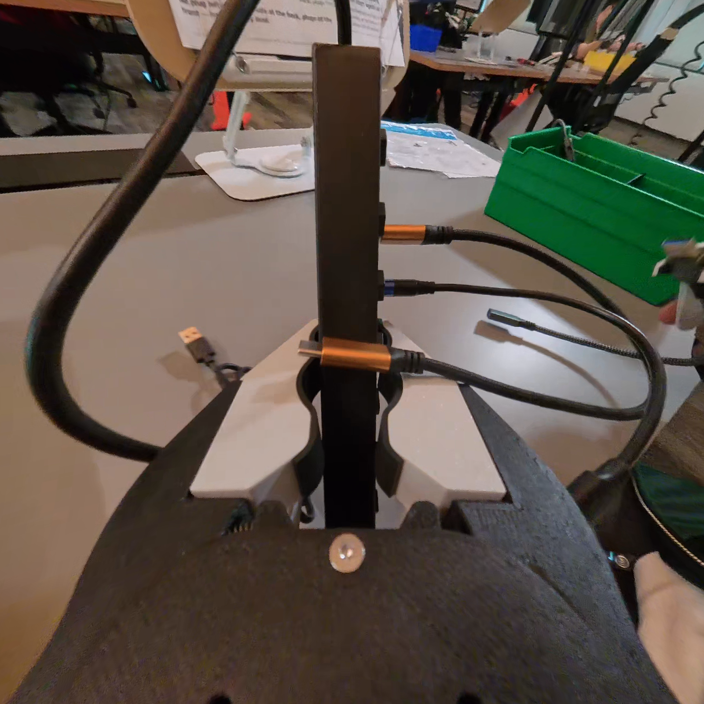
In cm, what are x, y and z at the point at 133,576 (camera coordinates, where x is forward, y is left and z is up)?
(5.1, 3.7, -3.8)

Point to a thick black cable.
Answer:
(95, 236)

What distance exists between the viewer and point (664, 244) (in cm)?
17.7

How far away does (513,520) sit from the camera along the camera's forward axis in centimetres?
5.9

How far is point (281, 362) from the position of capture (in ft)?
0.338

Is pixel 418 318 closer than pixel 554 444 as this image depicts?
No

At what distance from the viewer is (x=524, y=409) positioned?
25.0cm

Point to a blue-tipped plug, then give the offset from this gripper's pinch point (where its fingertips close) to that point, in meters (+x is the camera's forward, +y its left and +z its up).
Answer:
[403, 287], offset (-0.031, -0.021, 0.012)

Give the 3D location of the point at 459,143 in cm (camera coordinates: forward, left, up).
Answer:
(71.1, -25.8, 50.3)

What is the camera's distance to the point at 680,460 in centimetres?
108.5

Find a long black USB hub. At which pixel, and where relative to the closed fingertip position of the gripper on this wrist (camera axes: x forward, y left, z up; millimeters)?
[346, 183], offset (-62, 2, 37)

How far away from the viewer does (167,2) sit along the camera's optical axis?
0.822ft

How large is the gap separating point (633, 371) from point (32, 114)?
3633mm

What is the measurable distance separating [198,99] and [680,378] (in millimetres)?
441

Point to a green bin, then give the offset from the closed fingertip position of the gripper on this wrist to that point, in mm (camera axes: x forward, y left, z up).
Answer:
[594,213], offset (220, -306, 160)

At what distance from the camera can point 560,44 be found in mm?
2643

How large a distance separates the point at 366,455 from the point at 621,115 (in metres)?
6.778

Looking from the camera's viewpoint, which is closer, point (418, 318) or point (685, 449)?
point (418, 318)

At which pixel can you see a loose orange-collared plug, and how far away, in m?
[354, 357], 0.092 m

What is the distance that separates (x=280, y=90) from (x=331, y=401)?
0.399m

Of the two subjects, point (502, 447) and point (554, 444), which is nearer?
point (502, 447)

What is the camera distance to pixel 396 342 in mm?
114

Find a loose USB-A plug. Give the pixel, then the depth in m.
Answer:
[194, 343], 0.230 m
